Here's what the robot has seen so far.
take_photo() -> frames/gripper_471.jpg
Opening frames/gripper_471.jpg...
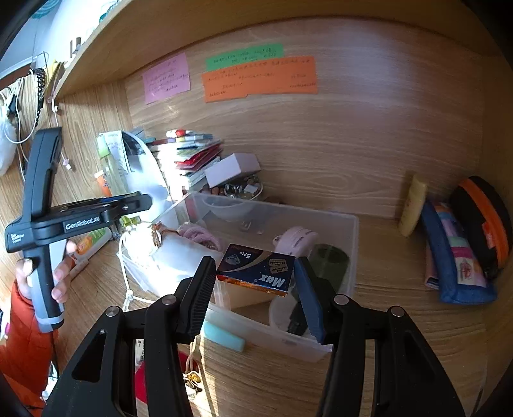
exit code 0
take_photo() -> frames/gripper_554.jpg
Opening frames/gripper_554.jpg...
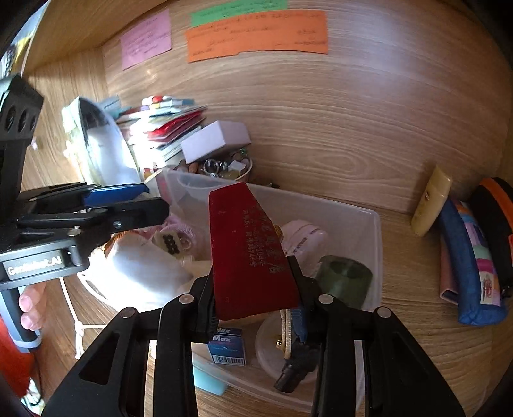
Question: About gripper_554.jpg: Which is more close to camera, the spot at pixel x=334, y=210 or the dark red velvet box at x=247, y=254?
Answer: the dark red velvet box at x=247, y=254

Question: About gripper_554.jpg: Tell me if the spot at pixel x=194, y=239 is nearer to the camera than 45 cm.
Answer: yes

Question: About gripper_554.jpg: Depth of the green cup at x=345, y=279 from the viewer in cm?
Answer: 10.7 cm

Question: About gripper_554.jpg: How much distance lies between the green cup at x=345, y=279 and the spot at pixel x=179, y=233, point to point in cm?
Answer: 17.6 cm

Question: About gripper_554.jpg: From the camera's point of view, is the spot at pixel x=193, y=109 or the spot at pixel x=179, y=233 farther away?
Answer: the spot at pixel x=193, y=109

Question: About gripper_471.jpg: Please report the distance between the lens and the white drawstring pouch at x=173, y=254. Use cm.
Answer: 16.5 cm

